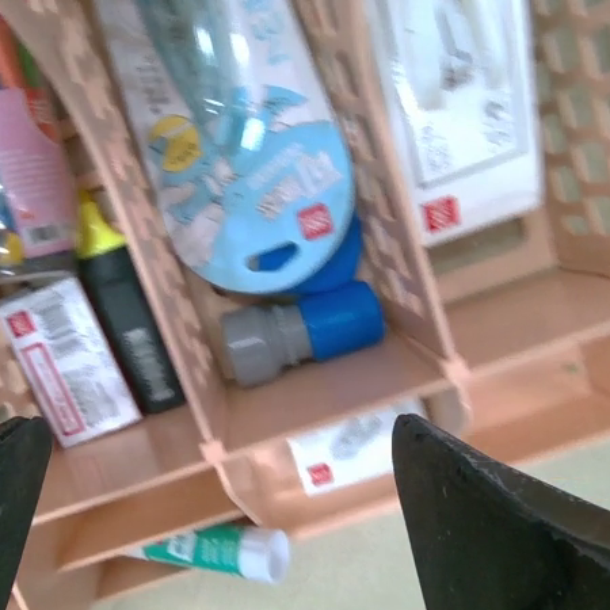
whats the distance to the green glue stick from the gripper fingers
Use meters. Roughly is fine. Leave out the unit.
Answer: 0.10
